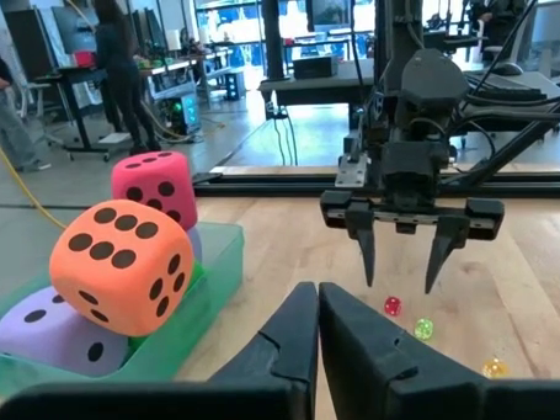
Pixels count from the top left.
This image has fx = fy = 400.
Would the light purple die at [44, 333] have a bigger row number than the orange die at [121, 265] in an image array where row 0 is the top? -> yes
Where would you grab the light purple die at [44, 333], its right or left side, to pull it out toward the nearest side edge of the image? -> left
